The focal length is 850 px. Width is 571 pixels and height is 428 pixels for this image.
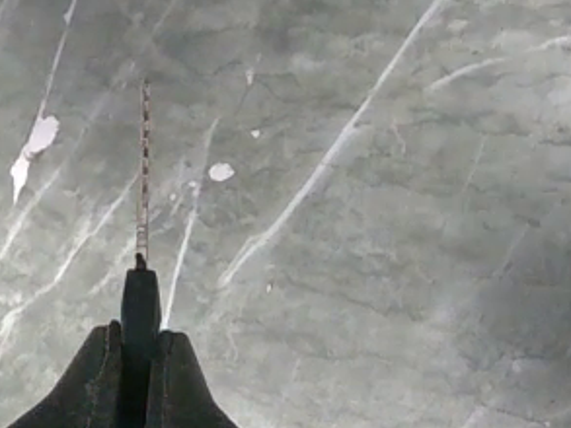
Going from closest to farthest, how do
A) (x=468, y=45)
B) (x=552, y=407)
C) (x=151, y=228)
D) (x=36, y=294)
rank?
(x=552, y=407) < (x=468, y=45) < (x=151, y=228) < (x=36, y=294)

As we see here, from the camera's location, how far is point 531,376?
19.3cm

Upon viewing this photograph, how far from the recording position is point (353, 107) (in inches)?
8.92

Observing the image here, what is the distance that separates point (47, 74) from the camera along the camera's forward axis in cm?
29.1

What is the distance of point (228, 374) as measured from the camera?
0.233 metres

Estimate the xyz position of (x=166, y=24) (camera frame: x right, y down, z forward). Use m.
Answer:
(-0.038, -0.060, 0.265)

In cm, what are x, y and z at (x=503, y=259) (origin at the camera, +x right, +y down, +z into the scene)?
(4.9, 1.1, 20.0)

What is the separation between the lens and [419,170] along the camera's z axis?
8.43 inches

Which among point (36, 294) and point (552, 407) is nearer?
point (552, 407)

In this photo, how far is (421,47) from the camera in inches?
8.63

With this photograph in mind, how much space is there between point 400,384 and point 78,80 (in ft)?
0.494

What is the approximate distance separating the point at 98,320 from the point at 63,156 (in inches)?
2.31

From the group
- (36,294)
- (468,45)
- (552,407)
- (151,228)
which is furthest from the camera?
(36,294)

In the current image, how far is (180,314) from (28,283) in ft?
0.223

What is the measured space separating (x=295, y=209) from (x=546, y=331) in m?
0.072

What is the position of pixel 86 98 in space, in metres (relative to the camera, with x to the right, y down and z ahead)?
(-0.067, -0.039, 0.280)

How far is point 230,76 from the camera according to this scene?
24.9 centimetres

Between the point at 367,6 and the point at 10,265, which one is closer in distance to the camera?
the point at 367,6

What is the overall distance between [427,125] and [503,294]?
46 millimetres

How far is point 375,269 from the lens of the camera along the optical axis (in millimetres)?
216

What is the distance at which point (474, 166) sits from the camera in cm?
20.7

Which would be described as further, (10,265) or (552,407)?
(10,265)

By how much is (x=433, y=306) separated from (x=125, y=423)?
4.81 inches
